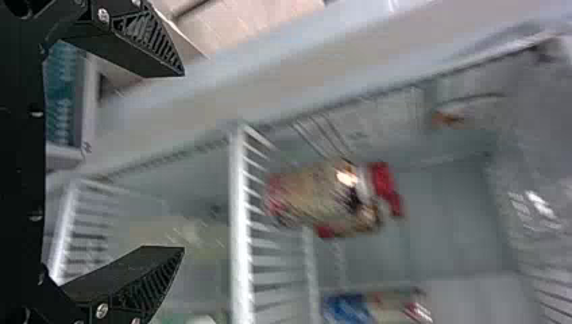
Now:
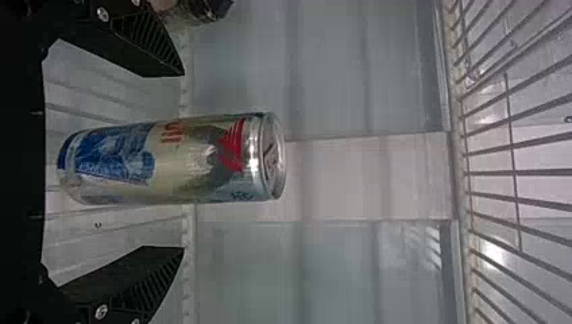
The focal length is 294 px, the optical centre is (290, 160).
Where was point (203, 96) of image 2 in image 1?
[346, 250]
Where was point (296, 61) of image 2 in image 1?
[404, 226]
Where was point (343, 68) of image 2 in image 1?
[437, 229]
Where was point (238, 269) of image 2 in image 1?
out of view
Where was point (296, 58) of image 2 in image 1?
[404, 224]
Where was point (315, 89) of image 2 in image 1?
[420, 244]
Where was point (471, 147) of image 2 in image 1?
[539, 288]
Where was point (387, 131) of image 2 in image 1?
[477, 271]
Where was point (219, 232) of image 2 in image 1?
out of view
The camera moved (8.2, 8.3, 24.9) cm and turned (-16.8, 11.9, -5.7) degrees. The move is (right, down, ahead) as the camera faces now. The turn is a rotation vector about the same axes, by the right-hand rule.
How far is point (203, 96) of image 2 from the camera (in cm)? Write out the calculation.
Same point in image 1: (346, 250)
Lens distortion: small
With the camera's turn undone = (346, 250) rotated by (16.8, -11.9, 5.7) degrees = (278, 162)
Disparity in x = 278 - 203 = 75 px
Pixels from centre = 278 - 290 = -12 px
Depth = (focal length * move right - pixels from centre * move ahead) / disparity = (294 * 8.2 - (-12) * 24.9) / 75 = (2410.8 - (-298.8)) / 75 = 2709.6 / 75 = 36.1 cm
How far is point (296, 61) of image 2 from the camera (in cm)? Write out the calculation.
Same point in image 1: (404, 226)
Lens distortion: small
With the camera's turn undone = (404, 226) rotated by (16.8, -11.9, 5.7) degrees = (334, 145)
Disparity in y = 145 - 61 = 84 px
Pixels from centre = 145 - 160 = -15 px
Depth = (focal length * move down - pixels from centre * move ahead) / disparity = (294 * 8.3 - (-15) * 24.9) / 84 = (2440.2 - (-373.5)) / 84 = 2813.7 / 84 = 33.5 cm
